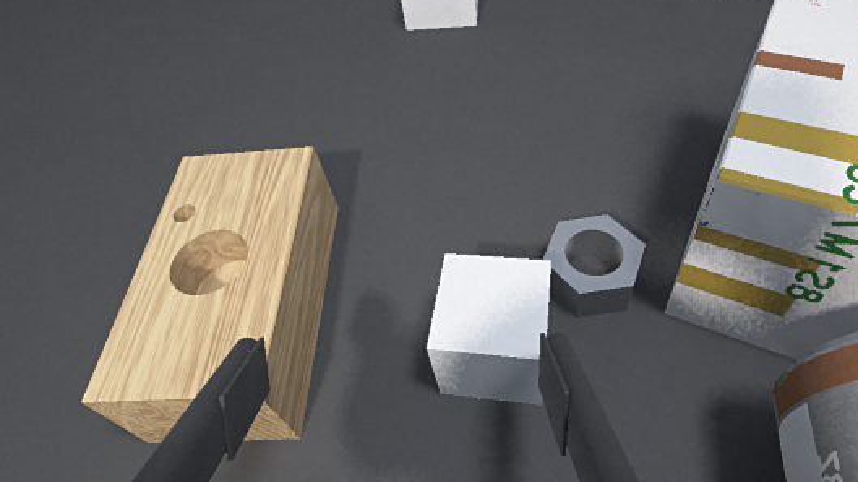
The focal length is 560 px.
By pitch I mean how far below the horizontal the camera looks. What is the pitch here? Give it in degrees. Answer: 52
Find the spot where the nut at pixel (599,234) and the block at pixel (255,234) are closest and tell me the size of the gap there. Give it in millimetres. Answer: 86
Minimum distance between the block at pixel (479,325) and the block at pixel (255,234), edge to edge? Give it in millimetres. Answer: 48
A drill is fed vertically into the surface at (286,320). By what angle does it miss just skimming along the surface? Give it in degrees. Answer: 0
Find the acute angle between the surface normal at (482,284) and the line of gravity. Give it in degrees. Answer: 0
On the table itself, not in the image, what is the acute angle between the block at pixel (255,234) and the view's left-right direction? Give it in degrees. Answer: 88
